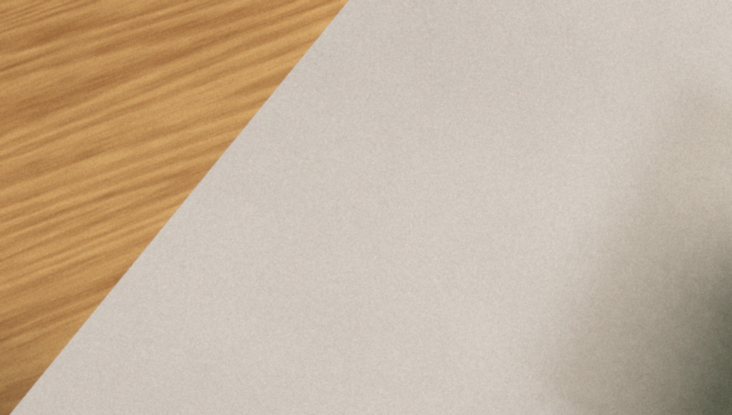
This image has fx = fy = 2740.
**Compute the depth of point (146, 239) in camera coordinates. Give it in cm. Leave out the unit.**
109.4

**What's the depth of point (361, 63) in this frame? Give it in cm. Leave out the unit.**
49.0

**Range to point (74, 151)? Give it in cm. Leave out the unit.**
110.6

**For this image, determine the depth of point (98, 343). Give it in cm. Leave out the unit.**
44.9

**How far into the scene is point (181, 359), counting from the camera? Give it in cm. Leave out the unit.**
45.1

**From the camera, how far is point (416, 60)? Give it in cm. Leave out the unit.**
49.3

**how far away is point (457, 403) from the camera in this shot
Give it in cm. Leave out the unit.**
45.9

